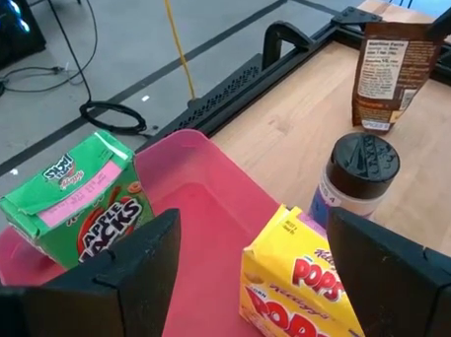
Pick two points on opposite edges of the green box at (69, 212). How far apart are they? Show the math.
Real size ~ 7.3 cm
Opposite edges: (29, 241), (134, 168)
Size in the image = sqrt((134 - 29)**2 + (241 - 168)**2) = 128 px
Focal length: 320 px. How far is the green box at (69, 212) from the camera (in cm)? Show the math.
Distance from the camera = focal length * real size / size in the image = 320 * 7.3 / 128 = 18.2 cm
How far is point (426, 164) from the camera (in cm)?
35.0
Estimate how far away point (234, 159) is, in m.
0.357
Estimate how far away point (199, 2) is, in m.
2.461
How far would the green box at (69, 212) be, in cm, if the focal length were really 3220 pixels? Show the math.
Distance from the camera = focal length * real size / size in the image = 3220 * 7.3 / 128 = 183.6 cm
